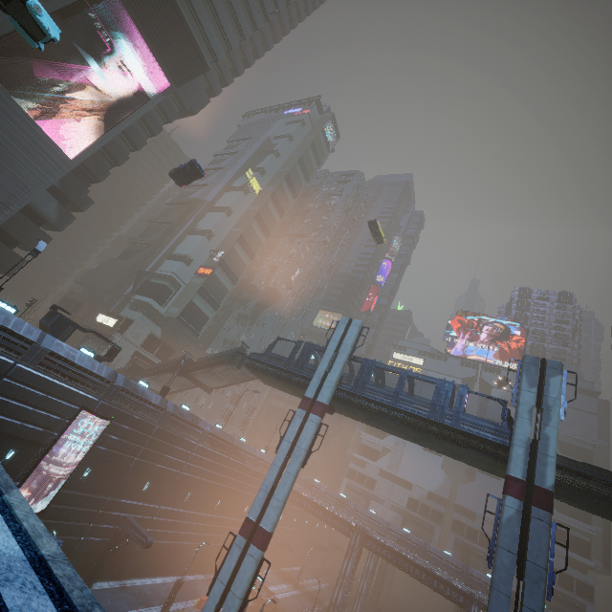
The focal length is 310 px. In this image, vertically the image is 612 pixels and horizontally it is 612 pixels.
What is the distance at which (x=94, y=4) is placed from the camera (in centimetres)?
3888

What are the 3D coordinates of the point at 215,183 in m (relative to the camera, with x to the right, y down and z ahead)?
(-18.59, -25.27, 62.94)

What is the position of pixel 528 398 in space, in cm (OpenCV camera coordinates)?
(1410, 585, 1941)

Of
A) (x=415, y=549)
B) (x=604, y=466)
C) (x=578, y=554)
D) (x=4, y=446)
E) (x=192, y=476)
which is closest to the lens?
(x=4, y=446)

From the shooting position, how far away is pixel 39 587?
3.06 meters

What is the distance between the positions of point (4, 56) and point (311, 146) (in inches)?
1906

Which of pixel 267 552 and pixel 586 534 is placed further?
pixel 586 534

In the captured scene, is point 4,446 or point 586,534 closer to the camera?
point 4,446

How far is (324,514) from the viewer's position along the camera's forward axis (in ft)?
140

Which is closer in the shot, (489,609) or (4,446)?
(489,609)

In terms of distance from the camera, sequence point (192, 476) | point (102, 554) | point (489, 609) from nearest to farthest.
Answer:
point (489, 609)
point (102, 554)
point (192, 476)

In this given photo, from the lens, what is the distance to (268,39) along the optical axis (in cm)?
4831

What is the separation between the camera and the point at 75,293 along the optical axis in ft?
181

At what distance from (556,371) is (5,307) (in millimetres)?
34931

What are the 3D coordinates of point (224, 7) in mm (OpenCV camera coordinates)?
(-9201, -33630, 34438)

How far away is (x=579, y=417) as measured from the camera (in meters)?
71.4

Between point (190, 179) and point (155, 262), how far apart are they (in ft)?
87.4

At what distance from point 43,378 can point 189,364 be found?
1432 centimetres

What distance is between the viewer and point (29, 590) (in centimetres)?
292

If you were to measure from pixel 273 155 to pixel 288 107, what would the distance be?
23798mm

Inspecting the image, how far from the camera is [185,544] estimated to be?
105ft

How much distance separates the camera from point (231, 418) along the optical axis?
190 ft

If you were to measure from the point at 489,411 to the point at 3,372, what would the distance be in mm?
91556
